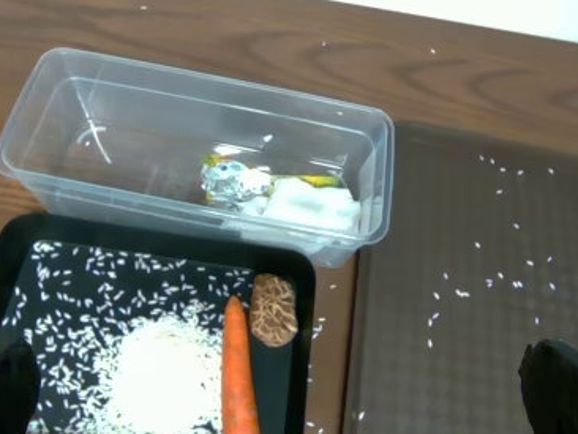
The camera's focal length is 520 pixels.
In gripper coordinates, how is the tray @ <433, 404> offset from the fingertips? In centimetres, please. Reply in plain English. Move 12.9 centimetres right, 29.4 centimetres down and 24.4 centimetres forward.
